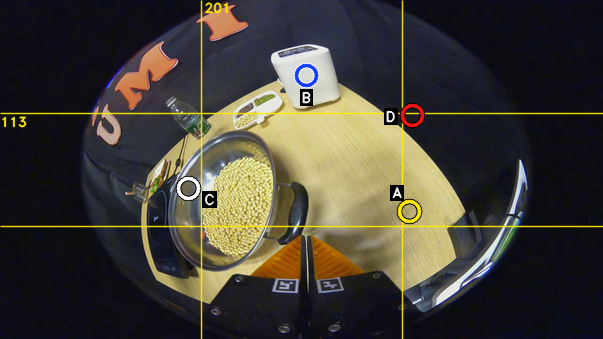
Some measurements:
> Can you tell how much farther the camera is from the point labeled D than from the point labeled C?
roughly 29.2 cm
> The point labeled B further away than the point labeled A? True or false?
true
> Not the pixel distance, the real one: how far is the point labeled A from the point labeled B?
roughly 33.1 cm
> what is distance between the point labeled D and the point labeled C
roughly 94.7 cm
